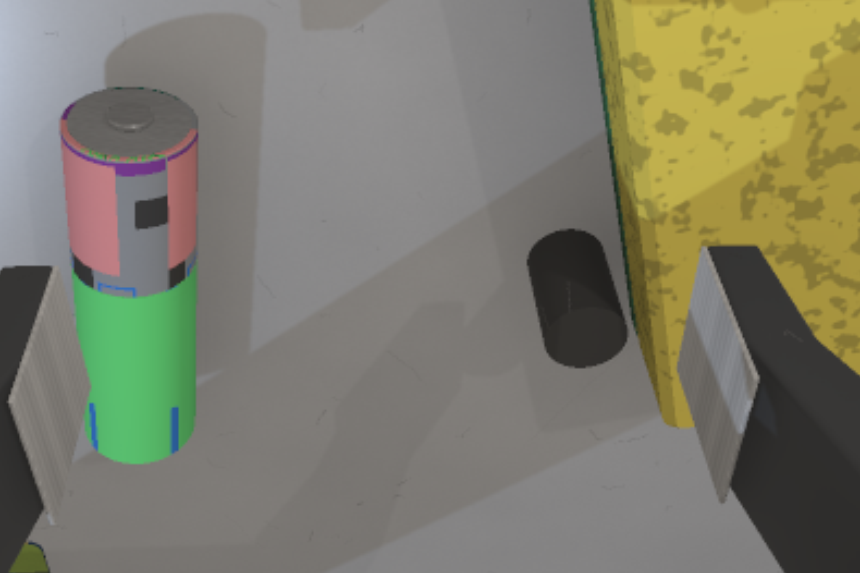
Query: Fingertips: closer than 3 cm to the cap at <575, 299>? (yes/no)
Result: no
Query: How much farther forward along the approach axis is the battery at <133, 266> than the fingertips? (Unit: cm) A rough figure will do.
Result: 3
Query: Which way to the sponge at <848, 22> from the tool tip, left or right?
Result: right
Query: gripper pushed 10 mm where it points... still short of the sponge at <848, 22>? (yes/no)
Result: yes
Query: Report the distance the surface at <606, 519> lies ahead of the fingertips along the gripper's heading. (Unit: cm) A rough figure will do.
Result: 5
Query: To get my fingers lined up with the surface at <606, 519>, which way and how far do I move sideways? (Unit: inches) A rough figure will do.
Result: 2 right
